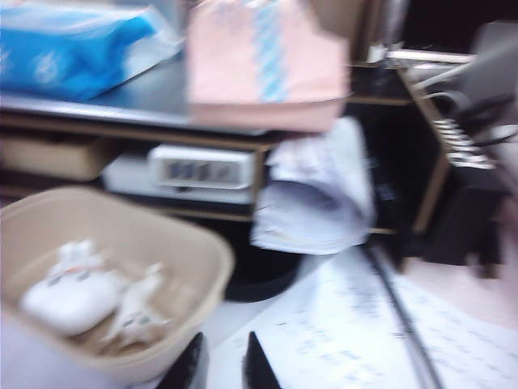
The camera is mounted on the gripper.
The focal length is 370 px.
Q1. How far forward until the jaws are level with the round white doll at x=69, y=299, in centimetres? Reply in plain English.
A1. Only counting the approach direction, the round white doll at x=69, y=299 is forward of the fingertip plane by 10.0 cm.

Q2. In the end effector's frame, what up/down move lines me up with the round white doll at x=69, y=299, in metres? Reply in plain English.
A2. The up/down move of the end effector in its own frame that lines it up with the round white doll at x=69, y=299 is 0.098 m down.

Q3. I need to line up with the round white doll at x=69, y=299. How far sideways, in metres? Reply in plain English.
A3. In the left-right direction, the round white doll at x=69, y=299 is displaced from the claw by 0.116 m left.

